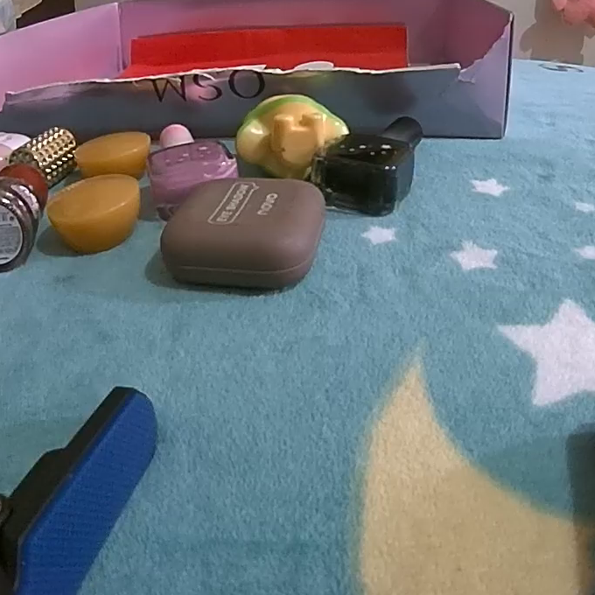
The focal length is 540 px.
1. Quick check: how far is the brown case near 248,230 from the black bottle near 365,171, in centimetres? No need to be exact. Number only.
6
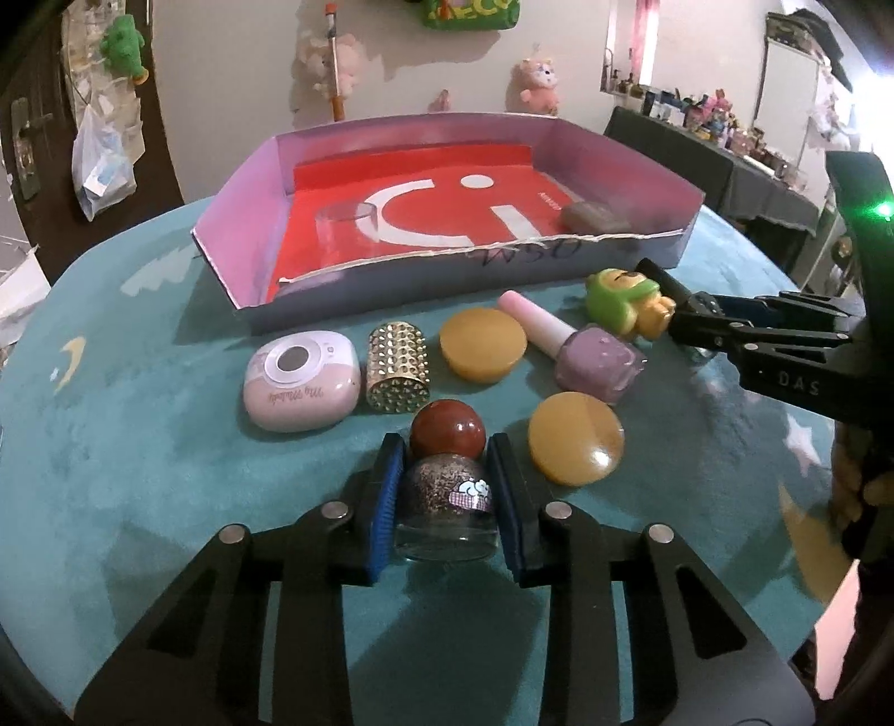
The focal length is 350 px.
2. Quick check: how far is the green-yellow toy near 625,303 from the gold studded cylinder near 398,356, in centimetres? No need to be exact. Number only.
11
